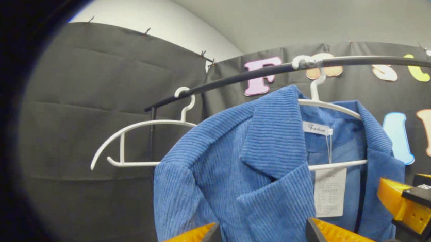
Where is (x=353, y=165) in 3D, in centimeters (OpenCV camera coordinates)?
(20.0, 7.1, 17.1)

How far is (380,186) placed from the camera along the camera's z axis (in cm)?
11.2

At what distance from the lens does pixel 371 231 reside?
0.337 ft

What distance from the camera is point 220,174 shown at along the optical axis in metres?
0.146

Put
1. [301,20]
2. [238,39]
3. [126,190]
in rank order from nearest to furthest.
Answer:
[126,190], [301,20], [238,39]

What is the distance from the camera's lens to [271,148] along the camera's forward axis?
0.141 m

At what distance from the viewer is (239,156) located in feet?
0.486

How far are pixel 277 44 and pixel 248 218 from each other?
299.4 cm

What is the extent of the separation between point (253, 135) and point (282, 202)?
7.5 centimetres

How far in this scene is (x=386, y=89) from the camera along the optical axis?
0.519 meters

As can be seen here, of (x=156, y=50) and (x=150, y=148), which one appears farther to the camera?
(x=156, y=50)

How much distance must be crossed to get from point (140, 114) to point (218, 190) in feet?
2.961

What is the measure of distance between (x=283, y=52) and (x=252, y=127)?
3.823 ft

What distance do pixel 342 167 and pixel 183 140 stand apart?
0.217 m

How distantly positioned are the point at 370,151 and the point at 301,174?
0.474ft

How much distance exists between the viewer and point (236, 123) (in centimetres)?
16.5

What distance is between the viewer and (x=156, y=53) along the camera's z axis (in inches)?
42.76

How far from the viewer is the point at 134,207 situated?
0.687 m

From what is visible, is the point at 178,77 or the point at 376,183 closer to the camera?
the point at 376,183

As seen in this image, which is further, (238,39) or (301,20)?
(238,39)

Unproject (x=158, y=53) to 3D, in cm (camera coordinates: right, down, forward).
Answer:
(-45.6, -57.1, 109.6)

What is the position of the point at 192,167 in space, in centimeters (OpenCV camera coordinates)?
(-2.4, 4.9, 15.2)

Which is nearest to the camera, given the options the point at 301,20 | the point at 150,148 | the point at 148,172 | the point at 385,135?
the point at 385,135
